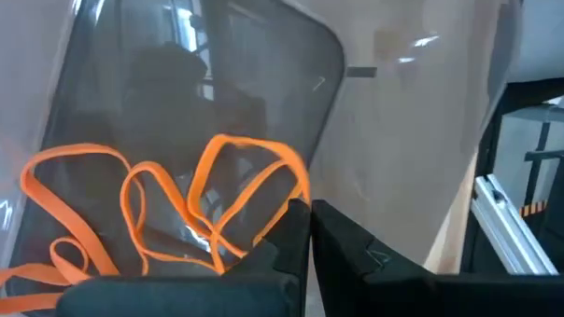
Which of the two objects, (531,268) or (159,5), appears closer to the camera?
(159,5)

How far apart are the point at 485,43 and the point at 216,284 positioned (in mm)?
232

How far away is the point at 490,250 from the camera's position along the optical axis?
0.23m

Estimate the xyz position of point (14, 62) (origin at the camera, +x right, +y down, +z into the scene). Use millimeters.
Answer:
(-98, -35, 110)

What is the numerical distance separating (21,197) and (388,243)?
8.11 inches

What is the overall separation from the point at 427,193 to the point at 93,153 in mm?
203

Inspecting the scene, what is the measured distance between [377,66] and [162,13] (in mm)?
113

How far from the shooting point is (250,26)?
0.453 feet

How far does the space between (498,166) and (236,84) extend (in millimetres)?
218

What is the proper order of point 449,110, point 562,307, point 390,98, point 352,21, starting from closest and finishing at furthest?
point 562,307, point 352,21, point 390,98, point 449,110

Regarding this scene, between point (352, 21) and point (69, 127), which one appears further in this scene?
point (352, 21)

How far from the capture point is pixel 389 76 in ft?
0.57

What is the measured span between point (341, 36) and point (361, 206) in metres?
0.10

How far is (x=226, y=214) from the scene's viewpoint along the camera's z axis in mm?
147

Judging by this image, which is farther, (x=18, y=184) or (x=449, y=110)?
(x=449, y=110)

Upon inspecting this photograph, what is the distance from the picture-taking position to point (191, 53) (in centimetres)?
13.2

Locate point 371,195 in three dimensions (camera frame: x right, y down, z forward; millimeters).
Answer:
(57, 24, 192)

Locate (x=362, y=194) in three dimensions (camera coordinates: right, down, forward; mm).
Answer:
(51, 23, 190)

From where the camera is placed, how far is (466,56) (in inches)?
7.57

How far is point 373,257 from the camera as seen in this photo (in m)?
0.07

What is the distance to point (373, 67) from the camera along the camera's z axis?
169 millimetres

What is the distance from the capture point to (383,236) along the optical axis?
206 mm

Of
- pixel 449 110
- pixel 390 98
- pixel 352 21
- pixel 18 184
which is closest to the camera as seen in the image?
pixel 18 184
